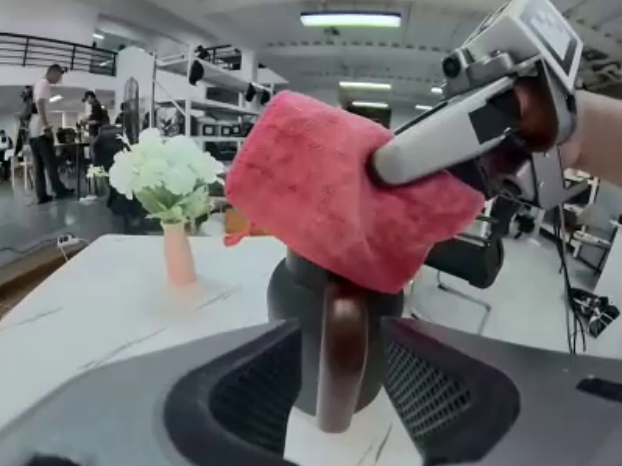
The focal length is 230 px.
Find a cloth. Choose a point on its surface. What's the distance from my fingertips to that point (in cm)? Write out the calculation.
Where the fingertips would meet: pixel (353, 312), depth ≈ 11.0 cm
Cloth: pixel (298, 181), depth ≈ 12.9 cm
Forward = object depth - fingertip depth = 12.9 - 11.0 = 1.9 cm
Right of the fingertips ≈ -3.0 cm
Down from the fingertips ≈ -6.6 cm
Distance = √(forward² + right² + down²) = √(1.9² + (-3.0)² + (-6.6)²) = 7.5 cm
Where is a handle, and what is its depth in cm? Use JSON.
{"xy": [346, 310], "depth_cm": 12.6}
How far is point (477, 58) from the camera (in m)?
0.15
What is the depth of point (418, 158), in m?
0.12
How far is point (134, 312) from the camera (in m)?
0.31
